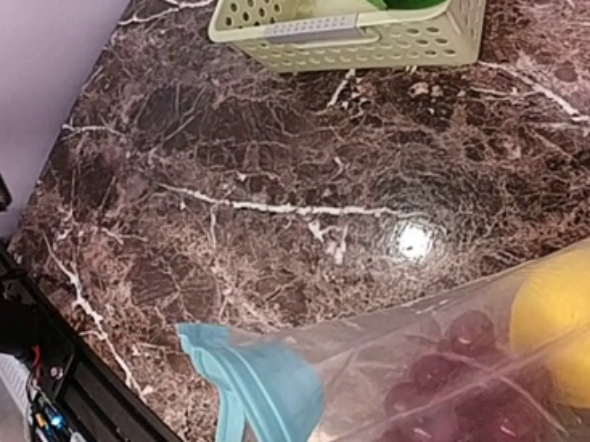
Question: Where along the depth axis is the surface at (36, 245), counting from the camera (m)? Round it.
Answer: Roughly 0.64 metres.

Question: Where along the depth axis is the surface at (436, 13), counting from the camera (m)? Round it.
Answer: Roughly 0.31 metres.

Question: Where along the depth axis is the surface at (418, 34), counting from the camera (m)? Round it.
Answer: Roughly 0.35 metres.

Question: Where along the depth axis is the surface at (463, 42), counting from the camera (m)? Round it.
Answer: Roughly 0.35 metres.

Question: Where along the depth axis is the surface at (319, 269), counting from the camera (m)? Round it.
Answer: Roughly 0.40 metres.

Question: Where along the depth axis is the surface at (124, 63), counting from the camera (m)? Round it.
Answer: Roughly 0.65 metres.

